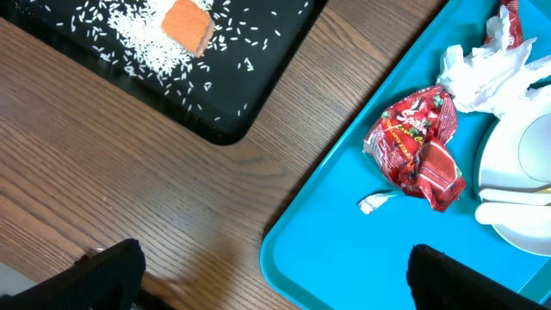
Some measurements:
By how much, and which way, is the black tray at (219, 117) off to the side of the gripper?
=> left by 5.9 centimetres
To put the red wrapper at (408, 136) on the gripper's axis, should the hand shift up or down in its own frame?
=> down
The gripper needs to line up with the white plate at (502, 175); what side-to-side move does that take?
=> right by 24.4 centimetres
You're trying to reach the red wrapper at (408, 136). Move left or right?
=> right
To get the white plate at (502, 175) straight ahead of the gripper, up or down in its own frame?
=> down
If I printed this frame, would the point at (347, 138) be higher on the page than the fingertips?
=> yes
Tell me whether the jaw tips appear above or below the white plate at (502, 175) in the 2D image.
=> below
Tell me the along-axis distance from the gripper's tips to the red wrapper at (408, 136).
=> 18.7 centimetres
